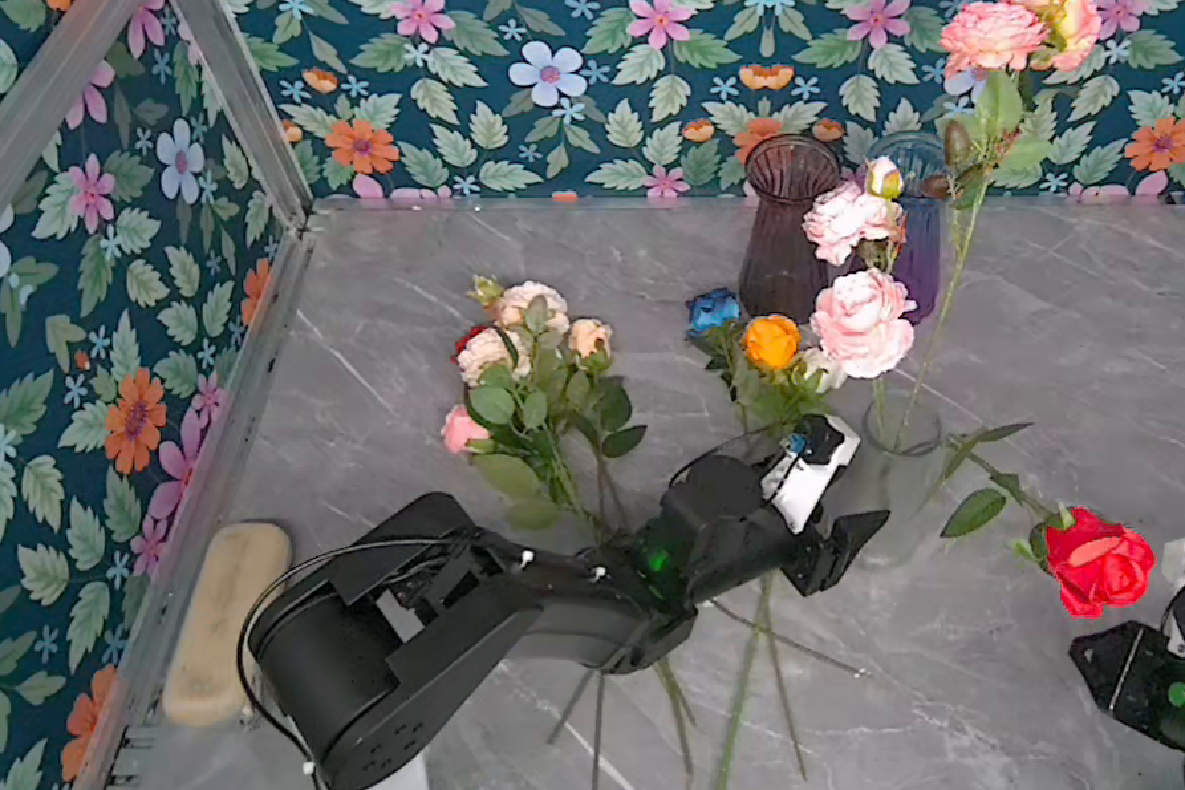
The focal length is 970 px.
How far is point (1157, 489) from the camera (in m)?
0.992
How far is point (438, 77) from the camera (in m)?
1.114
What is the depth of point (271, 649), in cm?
48.7
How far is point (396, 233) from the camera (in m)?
1.204
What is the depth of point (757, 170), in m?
0.978
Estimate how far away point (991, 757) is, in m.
0.822
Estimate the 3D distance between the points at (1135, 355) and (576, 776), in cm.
72.9
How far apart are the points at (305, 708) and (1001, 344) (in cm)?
82.2
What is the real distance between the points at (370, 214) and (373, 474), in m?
0.388
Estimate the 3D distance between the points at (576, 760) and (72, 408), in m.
0.541
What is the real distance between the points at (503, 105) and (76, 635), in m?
0.677
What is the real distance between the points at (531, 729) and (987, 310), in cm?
65.7
